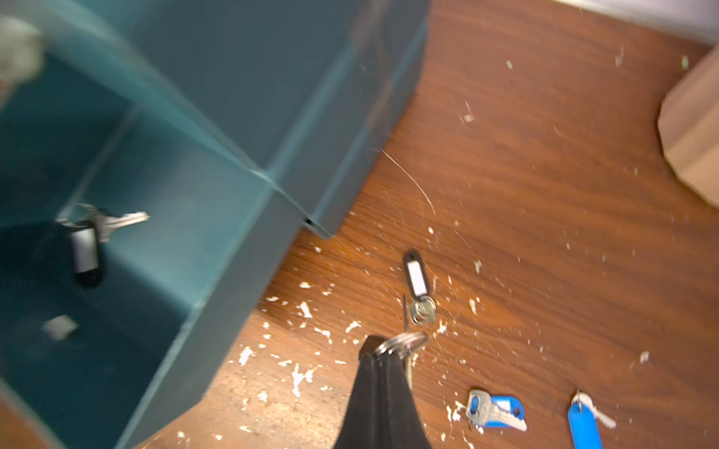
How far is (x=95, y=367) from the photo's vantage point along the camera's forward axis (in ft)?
0.50

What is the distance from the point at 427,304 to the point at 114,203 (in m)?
0.29

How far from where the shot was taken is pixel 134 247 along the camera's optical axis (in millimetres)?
204

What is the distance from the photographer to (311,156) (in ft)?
0.47

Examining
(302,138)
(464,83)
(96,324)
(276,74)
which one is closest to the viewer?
(276,74)

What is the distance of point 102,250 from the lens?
0.672 ft

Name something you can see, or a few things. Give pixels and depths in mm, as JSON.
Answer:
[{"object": "black-tagged key", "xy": [416, 276], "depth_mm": 251}, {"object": "black tag", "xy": [87, 240], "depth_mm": 201}]

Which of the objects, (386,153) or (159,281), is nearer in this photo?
(159,281)

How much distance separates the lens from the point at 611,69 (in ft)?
1.06

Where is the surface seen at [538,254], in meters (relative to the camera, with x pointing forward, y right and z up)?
(0.269, 0.184, -0.029)

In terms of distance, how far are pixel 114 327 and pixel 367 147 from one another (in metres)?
0.24

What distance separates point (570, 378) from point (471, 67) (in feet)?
1.14

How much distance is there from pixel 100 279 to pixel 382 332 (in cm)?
24.0

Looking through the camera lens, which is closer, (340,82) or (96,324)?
(340,82)

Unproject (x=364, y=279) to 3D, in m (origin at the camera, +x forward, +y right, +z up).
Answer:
(0.265, -0.001, -0.054)

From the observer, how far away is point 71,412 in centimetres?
12.7

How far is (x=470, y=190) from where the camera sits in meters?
0.29

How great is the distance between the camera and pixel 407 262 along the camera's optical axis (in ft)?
0.84
